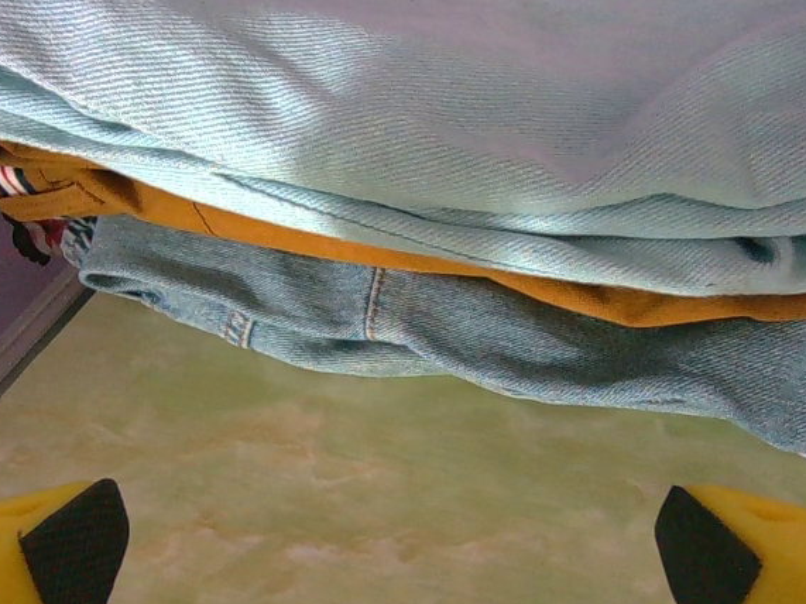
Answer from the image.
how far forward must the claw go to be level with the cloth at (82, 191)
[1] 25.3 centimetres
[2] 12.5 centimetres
2
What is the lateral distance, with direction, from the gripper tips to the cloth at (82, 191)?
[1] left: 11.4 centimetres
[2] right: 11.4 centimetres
1
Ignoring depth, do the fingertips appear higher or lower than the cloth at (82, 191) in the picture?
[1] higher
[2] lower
2
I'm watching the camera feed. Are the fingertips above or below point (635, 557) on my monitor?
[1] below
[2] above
2
